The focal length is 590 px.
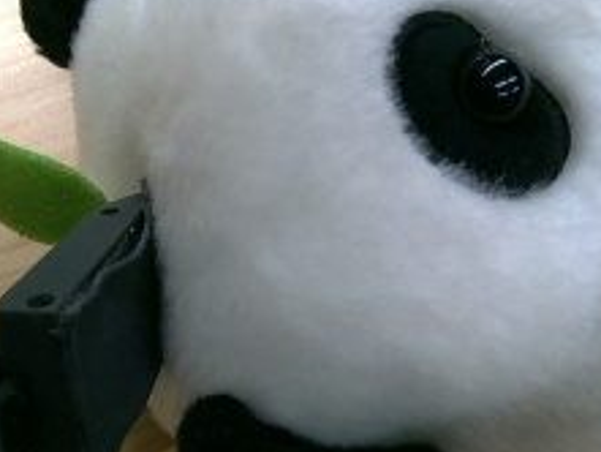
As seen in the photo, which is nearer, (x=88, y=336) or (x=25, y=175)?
(x=88, y=336)

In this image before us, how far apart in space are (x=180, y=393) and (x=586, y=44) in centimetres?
8.0

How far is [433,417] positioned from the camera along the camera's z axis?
76 millimetres

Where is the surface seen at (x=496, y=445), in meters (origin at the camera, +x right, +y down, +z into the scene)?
(0.026, 0.029, 0.078)

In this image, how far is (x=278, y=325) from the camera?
0.087 meters

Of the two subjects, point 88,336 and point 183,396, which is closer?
point 88,336

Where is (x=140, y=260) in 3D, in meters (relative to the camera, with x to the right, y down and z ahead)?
(-0.022, 0.005, 0.082)

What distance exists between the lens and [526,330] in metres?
0.082

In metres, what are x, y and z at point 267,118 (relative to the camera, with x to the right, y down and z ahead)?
(-0.005, -0.016, 0.088)

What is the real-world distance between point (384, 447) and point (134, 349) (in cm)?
3.6

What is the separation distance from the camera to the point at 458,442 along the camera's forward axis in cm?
7.8

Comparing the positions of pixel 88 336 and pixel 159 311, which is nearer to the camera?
pixel 88 336

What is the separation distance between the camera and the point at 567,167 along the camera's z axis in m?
0.085

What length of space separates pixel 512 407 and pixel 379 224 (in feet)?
0.108

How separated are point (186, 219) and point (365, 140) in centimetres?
2.8

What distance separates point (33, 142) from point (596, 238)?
0.151m

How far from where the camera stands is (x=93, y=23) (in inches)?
4.29

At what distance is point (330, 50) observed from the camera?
0.085 metres

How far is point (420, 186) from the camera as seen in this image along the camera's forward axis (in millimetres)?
84

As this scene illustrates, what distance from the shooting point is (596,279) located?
7.4cm
